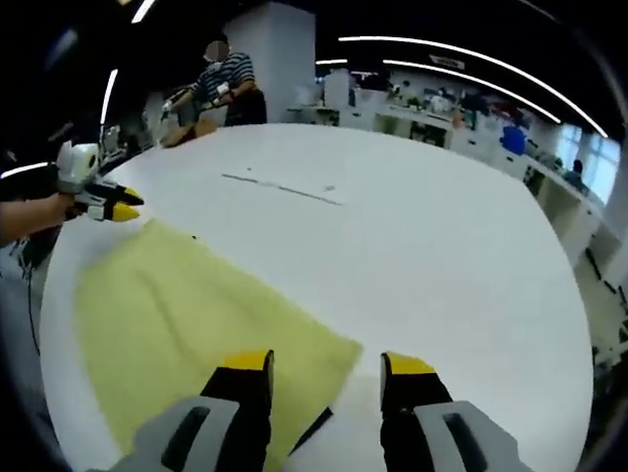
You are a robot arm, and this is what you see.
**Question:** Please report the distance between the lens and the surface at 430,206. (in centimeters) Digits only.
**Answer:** 29.6

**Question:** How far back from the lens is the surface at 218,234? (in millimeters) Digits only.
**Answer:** 257

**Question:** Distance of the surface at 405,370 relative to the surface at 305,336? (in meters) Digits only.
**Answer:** 0.084

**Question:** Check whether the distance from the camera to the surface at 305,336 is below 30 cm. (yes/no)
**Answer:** yes

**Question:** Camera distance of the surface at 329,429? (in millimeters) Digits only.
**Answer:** 94

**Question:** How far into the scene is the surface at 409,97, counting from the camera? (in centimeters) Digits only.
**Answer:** 403.7

